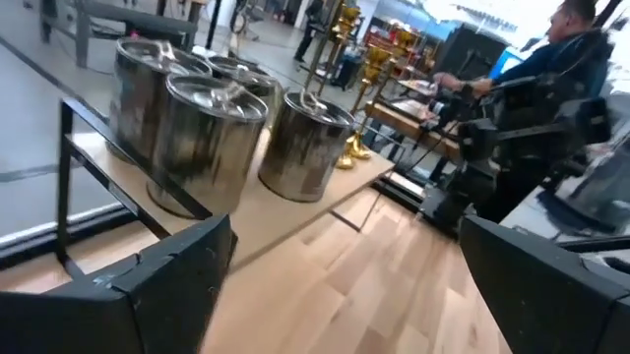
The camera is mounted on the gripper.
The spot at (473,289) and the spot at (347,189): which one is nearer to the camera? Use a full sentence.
Comparing how far the spot at (473,289) and the spot at (347,189) are from the camera, the nearer is the spot at (347,189).

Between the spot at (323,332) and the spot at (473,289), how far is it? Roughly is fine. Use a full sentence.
The Euclidean distance from the spot at (473,289) to the spot at (323,332) measures 351mm.

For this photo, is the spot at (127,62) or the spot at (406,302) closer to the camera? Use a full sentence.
Of the spot at (127,62) and the spot at (406,302), the lower depth value goes to the spot at (127,62).

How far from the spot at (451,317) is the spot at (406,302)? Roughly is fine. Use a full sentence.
The spot at (406,302) and the spot at (451,317) sit about 81mm from each other.

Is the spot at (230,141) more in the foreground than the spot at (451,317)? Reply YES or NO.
YES

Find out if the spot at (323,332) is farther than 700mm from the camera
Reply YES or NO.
NO

